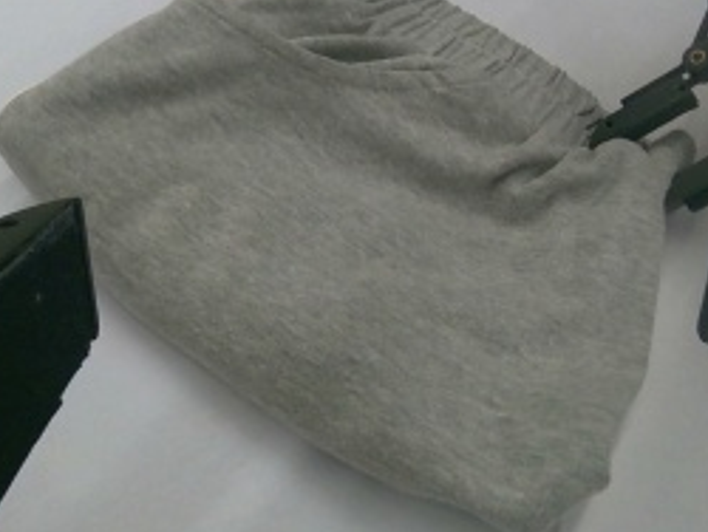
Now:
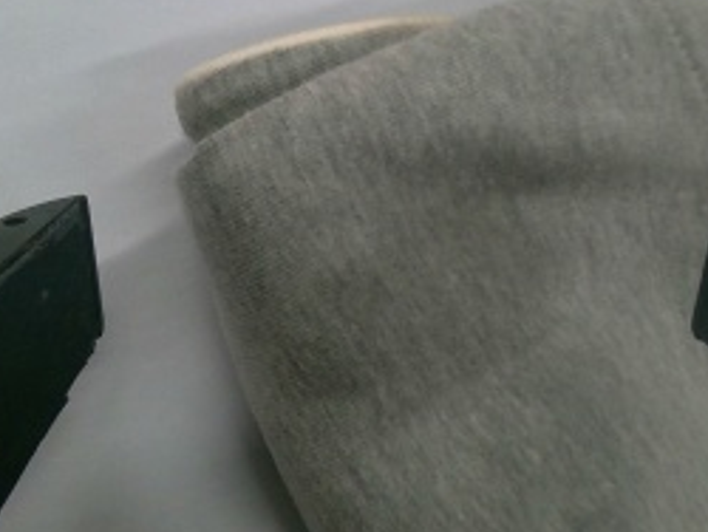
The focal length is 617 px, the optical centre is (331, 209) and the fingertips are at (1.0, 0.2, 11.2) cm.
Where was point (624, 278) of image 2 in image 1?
[251, 127]
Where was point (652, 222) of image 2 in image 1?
[253, 96]
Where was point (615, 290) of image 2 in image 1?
[244, 134]
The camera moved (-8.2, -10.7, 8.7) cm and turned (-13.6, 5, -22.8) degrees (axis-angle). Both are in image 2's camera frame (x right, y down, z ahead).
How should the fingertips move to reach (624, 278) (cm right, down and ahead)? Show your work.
Match in image 1: (251, 127)
Lens distortion: small
Corrected for the turn = (251, 127) rotated by (13.6, -5, 22.8) degrees = (261, -67)
Parallax in x = 261 - 624 = -363 px
Pixels from centre = 261 - 331 = -70 px
Depth = (focal length · move right - pixels from centre · move ahead) / parallax = (617 · (-8.2) - (-70) · 8.7) / (-363) = (-5059.4 - (-609)) / (-363) = -4450.4 / (-363) = 12.3 cm
Right of the camera = (x - centre x) · depth / focal length = (624 - 331) · 12.3 / 617 = 5.8 cm
Down from the camera = (y - centre y) · depth / focal length = (278 - 209) · 12.3 / 617 = 1.4 cm
Offset = (right, down, depth) - fingertips = (5.8, 1.4, 12.3) - (1.0, 0.2, 11.2) = (4.8, 1.2, 1.1) cm
Between the fingers? maybe
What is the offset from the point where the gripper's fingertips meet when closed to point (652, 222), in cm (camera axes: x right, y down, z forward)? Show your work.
Match in image 1: (253, 96)
Lens distortion: small
Corrected for the turn = (253, 96) rotated by (13.6, -5, 22.8) degrees = (276, -100)
Parallax in x = 276 - 652 = -376 px
Pixels from centre = 276 - 331 = -55 px
Depth = (focal length · move right - pixels from centre · move ahead) / parallax = (617 · (-8.2) - (-55) · 8.7) / (-376) = (-5059.4 - (-478.5)) / (-376) = -4580.9 / (-376) = 12.2 cm
Right of the camera = (x - centre x) · depth / focal length = (652 - 331) · 12.2 / 617 = 6.3 cm
Down from the camera = (y - centre y) · depth / focal length = (222 - 209) · 12.2 / 617 = 0.3 cm
Offset = (right, down, depth) - fingertips = (6.3, 0.3, 12.2) - (1.0, 0.2, 11.2) = (5.3, 0.1, 1.0) cm
Between the fingers? no
